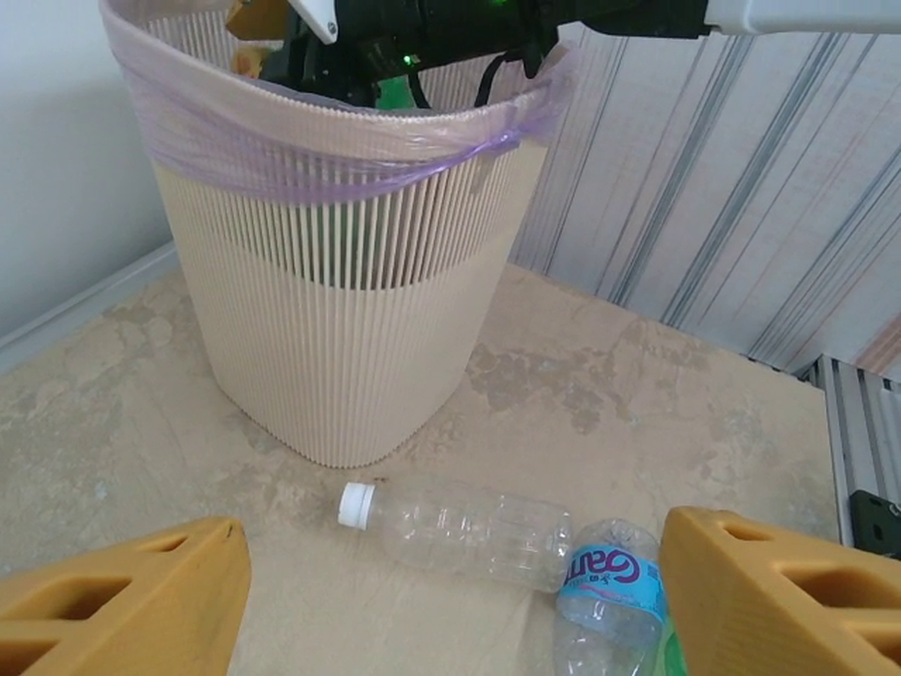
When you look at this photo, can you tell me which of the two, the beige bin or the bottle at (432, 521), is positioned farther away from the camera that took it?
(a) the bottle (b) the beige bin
a
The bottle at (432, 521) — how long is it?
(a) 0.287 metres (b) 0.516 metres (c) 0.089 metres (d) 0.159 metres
d
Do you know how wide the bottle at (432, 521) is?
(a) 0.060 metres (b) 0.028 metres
a
